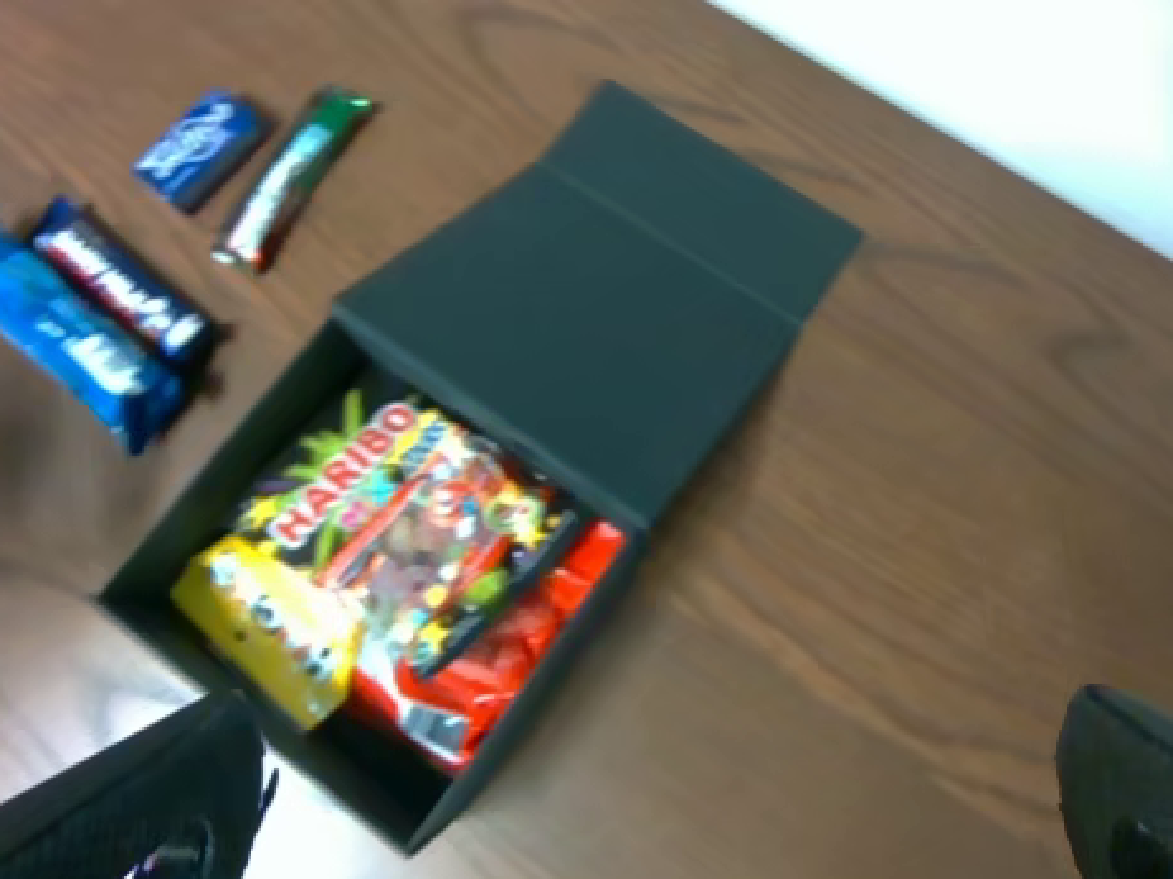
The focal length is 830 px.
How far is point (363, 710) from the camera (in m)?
0.430
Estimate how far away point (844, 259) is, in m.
0.516
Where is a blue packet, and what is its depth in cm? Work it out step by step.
Position in the image: (117, 378)
Endpoints: (28, 356), (79, 300)
Span in the image = √((79 - 28)² + (356 - 300)²) = 76 px
True span ≈ 4.2 cm
Distance = focal length × true span / span in the image = 830 × 4.2 / 76 = 45.9 cm
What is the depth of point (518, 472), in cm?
42.8
